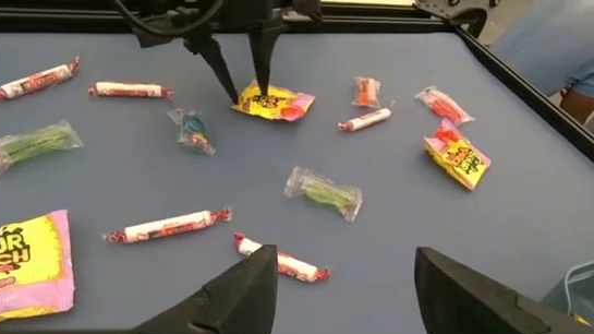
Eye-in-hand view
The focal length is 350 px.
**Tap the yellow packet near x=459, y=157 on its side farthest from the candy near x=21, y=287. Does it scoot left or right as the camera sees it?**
Left.

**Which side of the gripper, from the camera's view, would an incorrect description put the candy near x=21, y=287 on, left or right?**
Right.

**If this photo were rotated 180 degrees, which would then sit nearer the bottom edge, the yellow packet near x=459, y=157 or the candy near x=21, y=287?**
The yellow packet.

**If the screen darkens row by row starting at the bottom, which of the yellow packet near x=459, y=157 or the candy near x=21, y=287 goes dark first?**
The candy.

